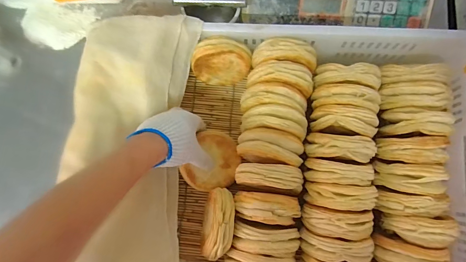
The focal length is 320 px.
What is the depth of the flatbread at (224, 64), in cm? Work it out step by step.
Opposite edges: (191, 61), (251, 61)
Actual size ~ 10.5 cm
Size in pixels = 251 - 191 = 60 px
Depth = focal length * actual size / size in pixels = 320 * 10.5 / 60 = 56.0 cm
